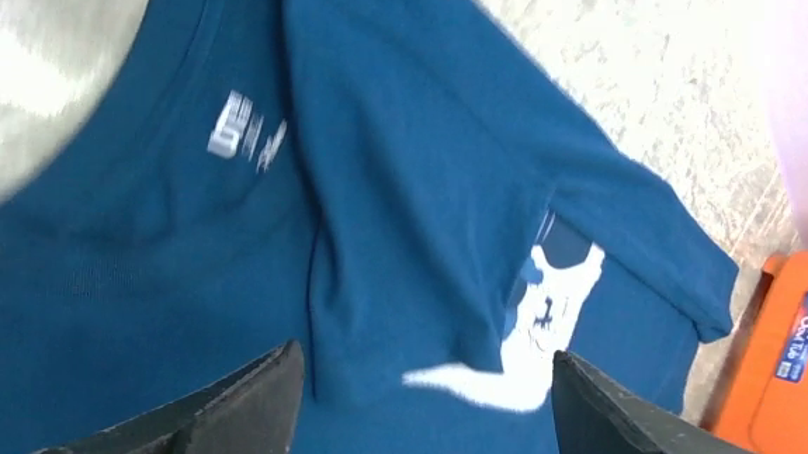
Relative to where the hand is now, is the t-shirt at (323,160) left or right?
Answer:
left
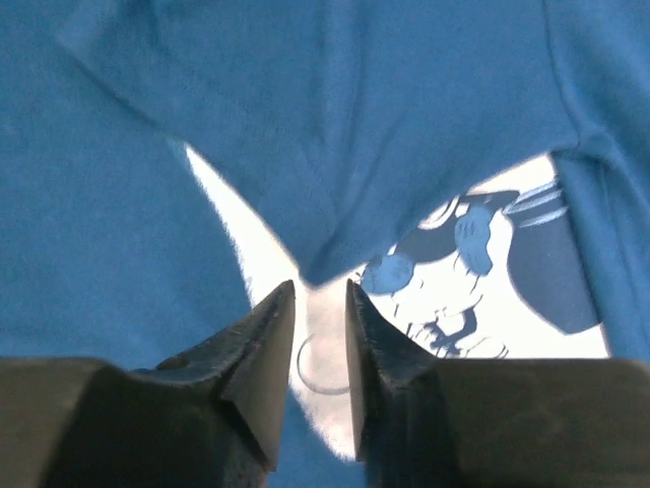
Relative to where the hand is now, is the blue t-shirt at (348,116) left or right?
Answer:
right
